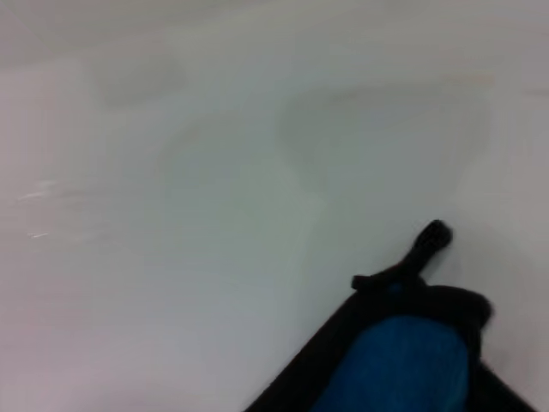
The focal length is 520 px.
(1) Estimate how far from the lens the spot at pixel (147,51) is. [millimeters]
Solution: I'd estimate 302 millimeters.
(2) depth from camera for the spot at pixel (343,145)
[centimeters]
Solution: Roughly 26.3 centimeters from the viewpoint.
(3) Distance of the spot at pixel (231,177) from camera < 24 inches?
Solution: Yes.
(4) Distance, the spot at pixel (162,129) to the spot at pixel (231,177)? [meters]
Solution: The distance is about 0.049 meters.
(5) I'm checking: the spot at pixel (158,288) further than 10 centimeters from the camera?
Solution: Yes.
